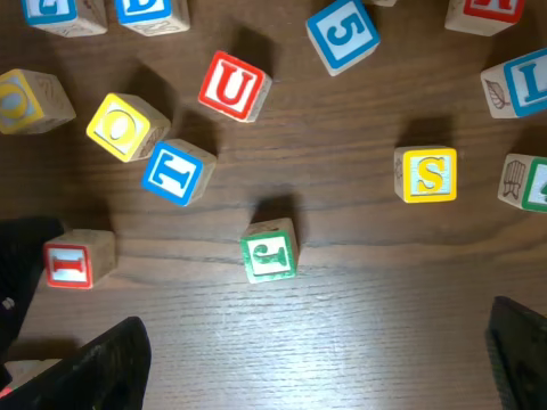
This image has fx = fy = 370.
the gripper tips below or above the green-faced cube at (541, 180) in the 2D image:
Below
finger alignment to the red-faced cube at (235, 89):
Left: 4.0 cm; up: 4.4 cm
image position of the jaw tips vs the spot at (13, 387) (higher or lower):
Higher
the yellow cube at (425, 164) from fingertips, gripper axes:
Right: 6.6 cm; up: 0.5 cm; forward: 12.7 cm
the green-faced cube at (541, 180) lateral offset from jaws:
Right: 13.2 cm
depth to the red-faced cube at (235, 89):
20.4 cm
